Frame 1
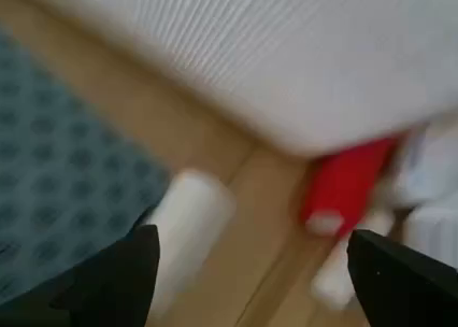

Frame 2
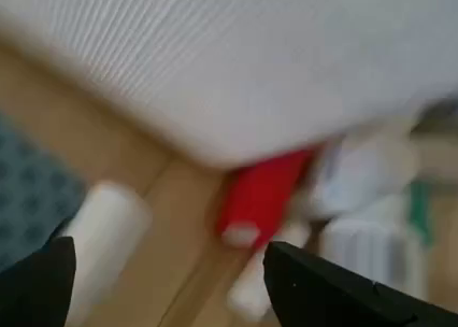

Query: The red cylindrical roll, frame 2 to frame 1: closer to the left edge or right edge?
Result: right edge
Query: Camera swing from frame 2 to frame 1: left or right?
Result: left
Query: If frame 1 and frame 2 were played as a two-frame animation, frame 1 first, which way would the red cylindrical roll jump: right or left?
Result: left
